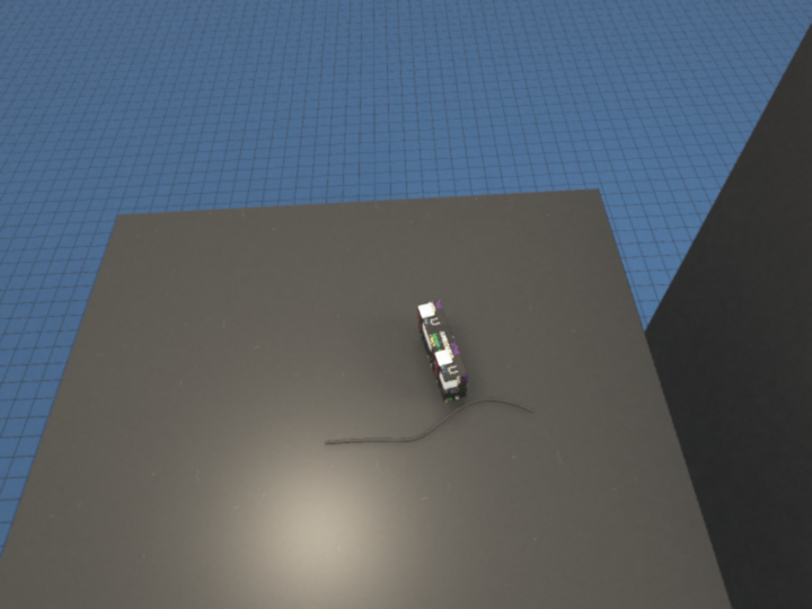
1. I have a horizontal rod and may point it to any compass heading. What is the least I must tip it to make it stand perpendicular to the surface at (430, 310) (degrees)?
90 degrees
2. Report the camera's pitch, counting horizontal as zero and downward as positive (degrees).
55 degrees
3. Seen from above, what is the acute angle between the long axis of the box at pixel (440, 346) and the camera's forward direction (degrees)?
12 degrees
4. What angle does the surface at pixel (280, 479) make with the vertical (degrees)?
90 degrees
